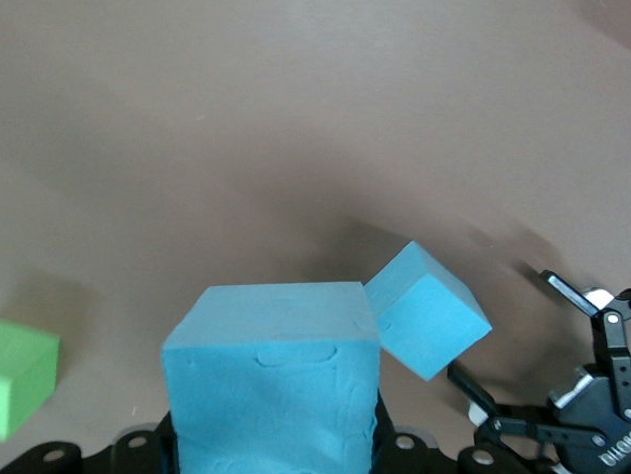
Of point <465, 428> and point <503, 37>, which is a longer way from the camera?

point <465, 428>

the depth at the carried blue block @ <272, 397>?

~4.6 inches

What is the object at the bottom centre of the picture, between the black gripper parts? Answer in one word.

block

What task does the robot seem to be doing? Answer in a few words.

picking up and moving blocks

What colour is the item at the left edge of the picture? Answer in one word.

green

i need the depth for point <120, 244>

~13.0 inches

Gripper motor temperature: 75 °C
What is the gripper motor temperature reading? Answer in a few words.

75 °C

